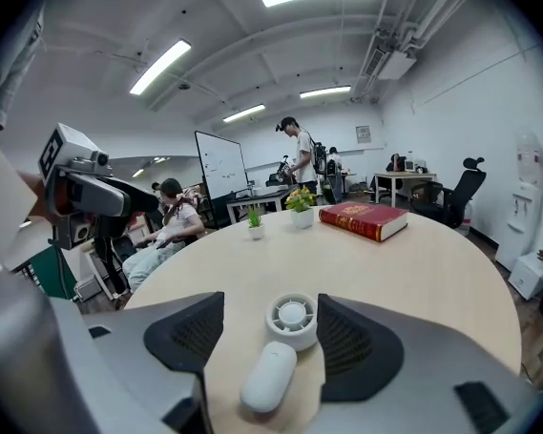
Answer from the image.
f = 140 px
### Can you see whether pixel <385, 187> or pixel <198, 172> is farther from the camera?
Between pixel <385, 187> and pixel <198, 172>, the more distant from the lens is pixel <198, 172>.

### Between pixel <296, 309> and pixel <176, 168>, what's the distance in feet?
The distance of pixel <296, 309> from pixel <176, 168> is about 24.3ft.

### Given pixel <296, 309> and pixel <351, 116>, return the one closer to the camera.
In the comparison between pixel <296, 309> and pixel <351, 116>, the closer to the camera is pixel <296, 309>.

### Looking at this photo, would you say pixel <176, 168> is nearer to the camera than pixel <361, 169>? Answer yes or no.
no

### How far is pixel <302, 106> from where the picture was taken in feet?
The scene depth at pixel <302, 106> is 13.1ft.

